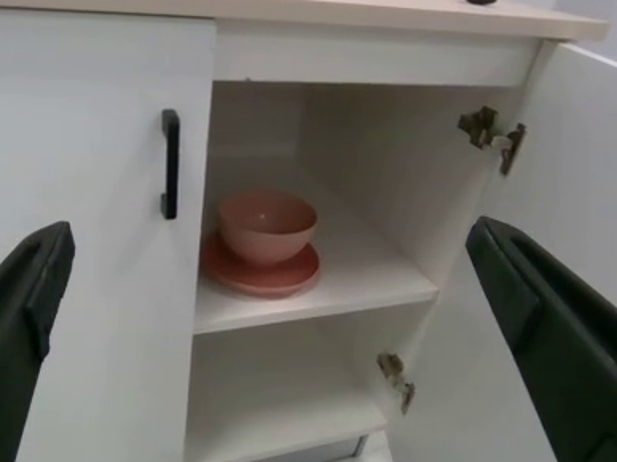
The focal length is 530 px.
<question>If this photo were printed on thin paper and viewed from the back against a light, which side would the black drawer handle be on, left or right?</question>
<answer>Right</answer>
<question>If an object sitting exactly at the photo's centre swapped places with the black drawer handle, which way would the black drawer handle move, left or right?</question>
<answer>Right</answer>
